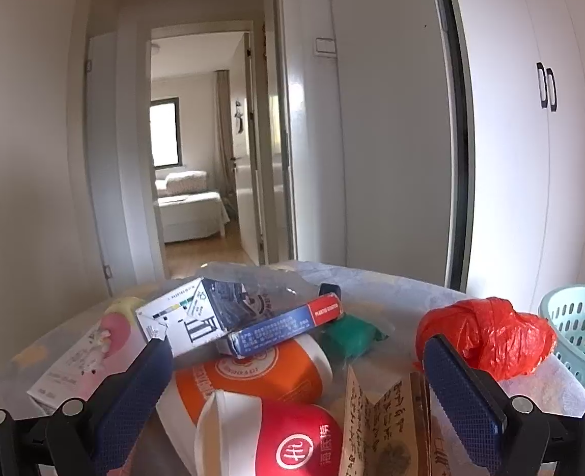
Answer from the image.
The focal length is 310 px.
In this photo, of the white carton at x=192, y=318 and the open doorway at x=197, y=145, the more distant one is the open doorway.
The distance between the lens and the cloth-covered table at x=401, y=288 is 38.3 centimeters.
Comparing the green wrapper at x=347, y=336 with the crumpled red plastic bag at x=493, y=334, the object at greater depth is the green wrapper.
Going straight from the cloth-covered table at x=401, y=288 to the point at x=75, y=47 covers 131.7 centimeters.
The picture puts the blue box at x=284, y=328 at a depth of 21.1 centimeters.
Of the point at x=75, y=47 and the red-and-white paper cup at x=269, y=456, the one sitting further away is the point at x=75, y=47.
